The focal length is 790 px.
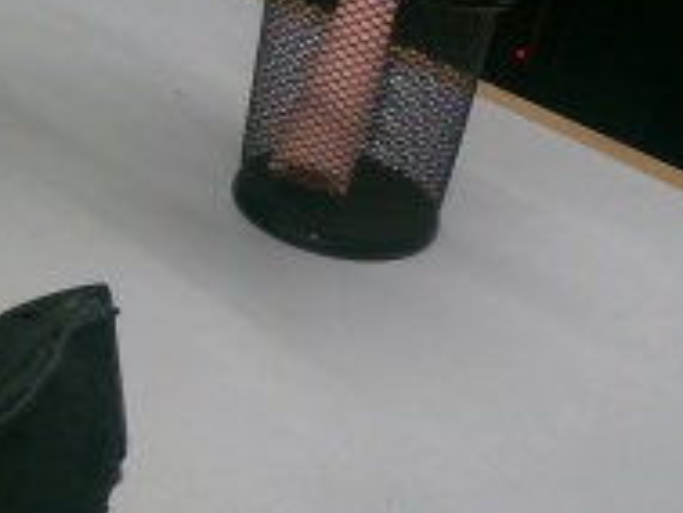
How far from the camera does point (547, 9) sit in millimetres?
1834

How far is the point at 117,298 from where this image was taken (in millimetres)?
239

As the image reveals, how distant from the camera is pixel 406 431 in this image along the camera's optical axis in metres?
0.214

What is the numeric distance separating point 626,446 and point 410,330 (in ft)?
0.248

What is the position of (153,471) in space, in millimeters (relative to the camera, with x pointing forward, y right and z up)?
(185, -44, -50)

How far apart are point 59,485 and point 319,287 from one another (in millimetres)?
190

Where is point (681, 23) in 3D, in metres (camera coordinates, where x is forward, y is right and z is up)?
(1.620, 0.721, 0.494)

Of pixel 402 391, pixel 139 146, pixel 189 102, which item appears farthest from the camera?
pixel 189 102

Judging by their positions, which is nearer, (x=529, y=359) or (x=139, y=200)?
(x=529, y=359)

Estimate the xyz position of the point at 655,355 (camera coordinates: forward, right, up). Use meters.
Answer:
(0.271, 0.112, -0.035)

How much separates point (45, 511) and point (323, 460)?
5.06 inches

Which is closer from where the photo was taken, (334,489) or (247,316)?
(334,489)

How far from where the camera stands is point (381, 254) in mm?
289

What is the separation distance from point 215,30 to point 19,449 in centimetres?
44.8

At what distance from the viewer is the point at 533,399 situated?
236mm

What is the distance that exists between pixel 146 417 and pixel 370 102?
0.403 ft

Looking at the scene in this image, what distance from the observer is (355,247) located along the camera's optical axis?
0.285 metres

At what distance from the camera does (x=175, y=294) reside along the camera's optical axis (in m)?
0.246

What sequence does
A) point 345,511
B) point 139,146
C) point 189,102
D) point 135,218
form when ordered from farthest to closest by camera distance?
point 189,102, point 139,146, point 135,218, point 345,511

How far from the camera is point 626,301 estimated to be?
0.989 ft

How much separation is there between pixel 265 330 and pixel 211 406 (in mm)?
38

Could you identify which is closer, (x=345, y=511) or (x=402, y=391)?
(x=345, y=511)

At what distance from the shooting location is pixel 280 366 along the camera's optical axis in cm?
22.7
